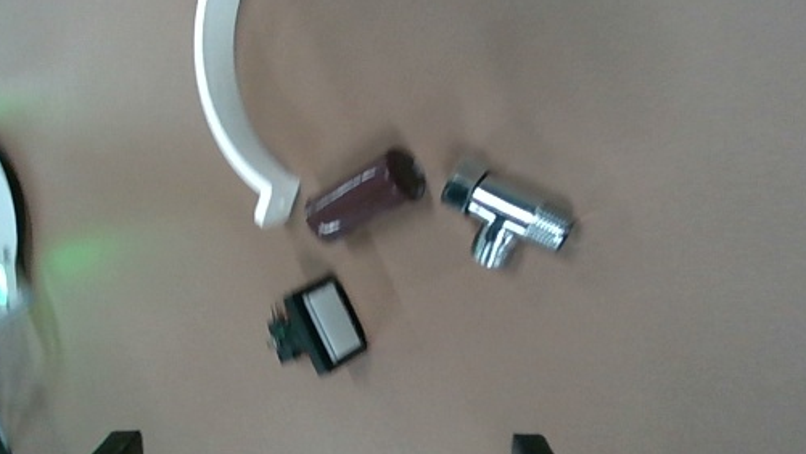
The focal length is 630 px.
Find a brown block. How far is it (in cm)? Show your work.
Location: (362, 195)
Opposite edges: (310, 230), (416, 166)
Apparent size = √((416 − 310)² + (230 − 166)²) = 124 px
Physical size ≈ 6.6 cm
Depth = focal length × physical size ÷ apparent size = 630 × 6.6 ÷ 124 = 33.5 cm
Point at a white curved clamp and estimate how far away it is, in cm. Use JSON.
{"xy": [221, 49], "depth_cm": 36.3}
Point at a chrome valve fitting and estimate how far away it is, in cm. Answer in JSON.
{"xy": [507, 211], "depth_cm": 27.7}
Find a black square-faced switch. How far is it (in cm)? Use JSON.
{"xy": [317, 326], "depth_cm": 34.7}
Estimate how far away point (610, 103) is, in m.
0.261
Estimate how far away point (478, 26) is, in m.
0.285
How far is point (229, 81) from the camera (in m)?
0.372
